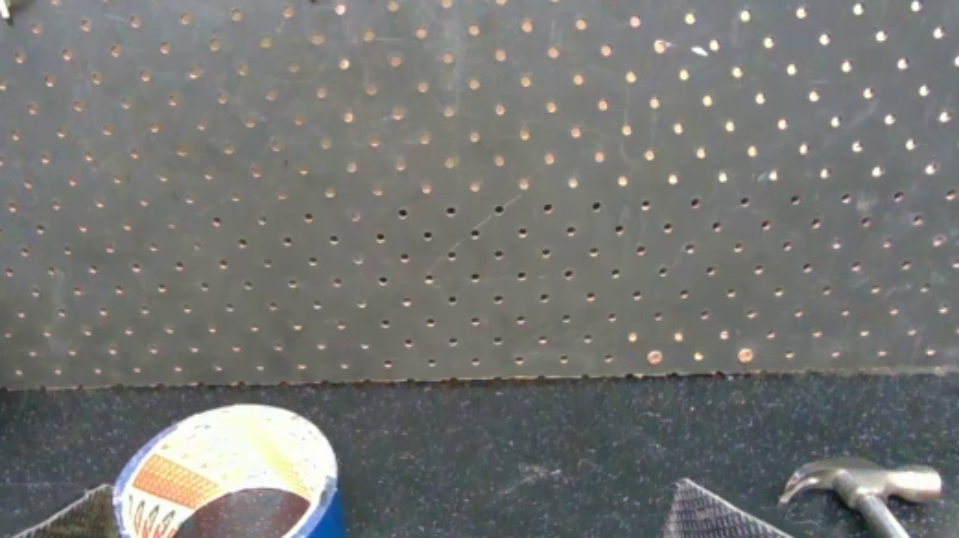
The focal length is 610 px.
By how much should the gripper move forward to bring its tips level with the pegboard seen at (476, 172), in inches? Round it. About 9 inches
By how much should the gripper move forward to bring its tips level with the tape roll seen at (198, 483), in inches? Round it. About 5 inches
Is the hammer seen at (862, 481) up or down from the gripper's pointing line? Down
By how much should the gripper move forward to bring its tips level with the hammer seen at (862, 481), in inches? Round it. About 5 inches
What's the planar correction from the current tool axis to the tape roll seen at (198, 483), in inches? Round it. Left by 4 inches, down by 5 inches
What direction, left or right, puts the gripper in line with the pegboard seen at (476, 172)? Right
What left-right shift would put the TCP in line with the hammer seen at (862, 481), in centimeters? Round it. Right by 20 centimeters
